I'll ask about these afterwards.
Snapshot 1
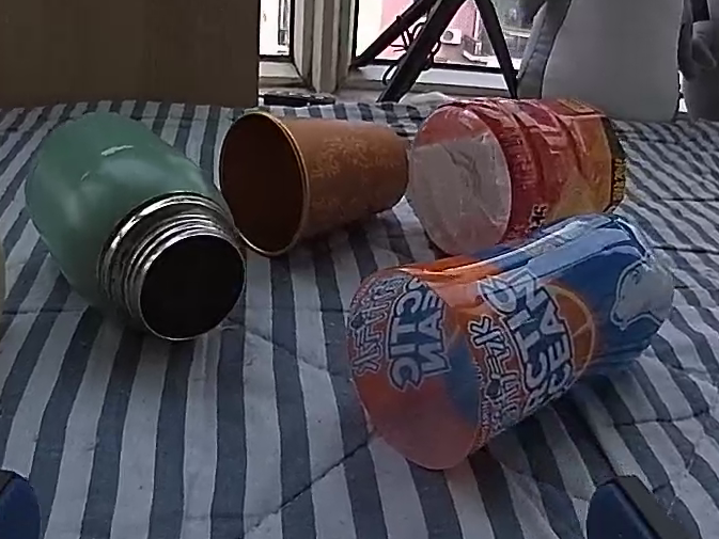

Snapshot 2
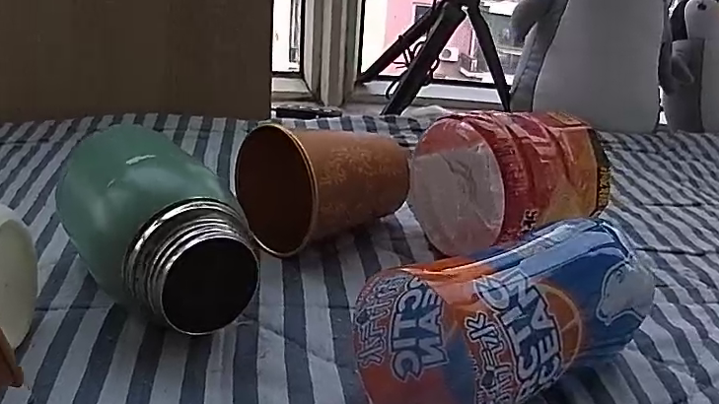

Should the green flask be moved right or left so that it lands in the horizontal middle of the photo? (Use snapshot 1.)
right
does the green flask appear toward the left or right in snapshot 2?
left
